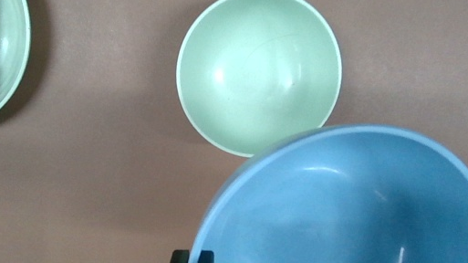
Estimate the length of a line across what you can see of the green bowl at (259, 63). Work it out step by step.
Real size ≈ 13.4 cm
Opposite edges: (179, 100), (334, 35)
Apparent size = √((334 − 179)² + (100 − 35)²) = 168 px
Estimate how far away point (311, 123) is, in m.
0.306
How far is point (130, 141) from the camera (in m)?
0.350
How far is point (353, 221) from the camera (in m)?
0.189
